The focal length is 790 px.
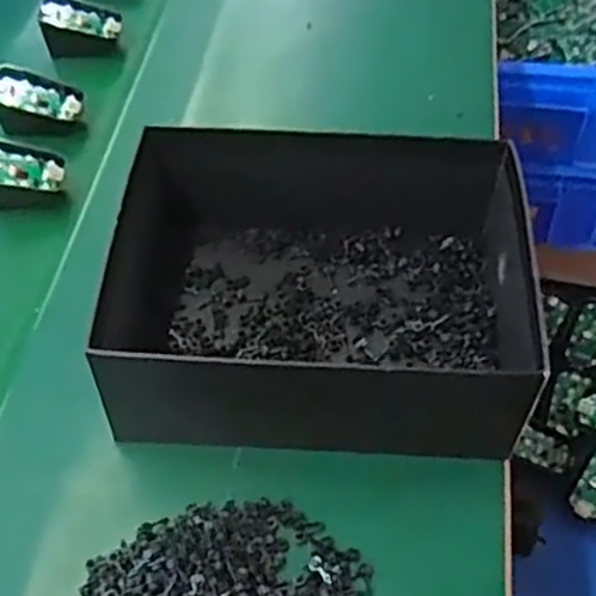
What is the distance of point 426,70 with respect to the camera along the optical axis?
687 mm

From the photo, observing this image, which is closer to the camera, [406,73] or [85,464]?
[85,464]

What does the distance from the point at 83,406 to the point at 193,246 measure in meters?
0.14

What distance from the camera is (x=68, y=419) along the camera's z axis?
46.7 centimetres

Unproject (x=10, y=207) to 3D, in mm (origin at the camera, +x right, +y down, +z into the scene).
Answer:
(-212, -65, 596)

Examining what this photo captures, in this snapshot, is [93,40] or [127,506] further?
[93,40]

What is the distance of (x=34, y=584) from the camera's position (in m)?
0.40

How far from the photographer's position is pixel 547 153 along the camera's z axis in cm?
98.8

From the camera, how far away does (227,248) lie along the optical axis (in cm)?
55.3

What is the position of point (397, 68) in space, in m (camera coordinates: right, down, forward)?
(0.083, -0.191, 0.693)

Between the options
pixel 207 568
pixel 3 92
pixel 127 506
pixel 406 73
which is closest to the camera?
pixel 207 568

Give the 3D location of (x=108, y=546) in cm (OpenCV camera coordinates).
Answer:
(-10.1, 13.3, 41.2)

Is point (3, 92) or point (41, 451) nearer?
point (41, 451)

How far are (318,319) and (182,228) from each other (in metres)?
0.12

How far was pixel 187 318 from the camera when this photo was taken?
0.51m

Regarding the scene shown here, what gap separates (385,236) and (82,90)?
292mm

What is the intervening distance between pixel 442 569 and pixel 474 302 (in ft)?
0.58

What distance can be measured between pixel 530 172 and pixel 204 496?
0.72 m

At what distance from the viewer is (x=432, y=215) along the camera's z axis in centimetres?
55.8

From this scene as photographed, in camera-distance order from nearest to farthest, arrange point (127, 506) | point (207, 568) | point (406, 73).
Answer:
point (207, 568)
point (127, 506)
point (406, 73)

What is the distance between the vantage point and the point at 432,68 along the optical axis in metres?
0.69

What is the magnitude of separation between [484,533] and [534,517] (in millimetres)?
279

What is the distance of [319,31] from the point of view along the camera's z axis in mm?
730
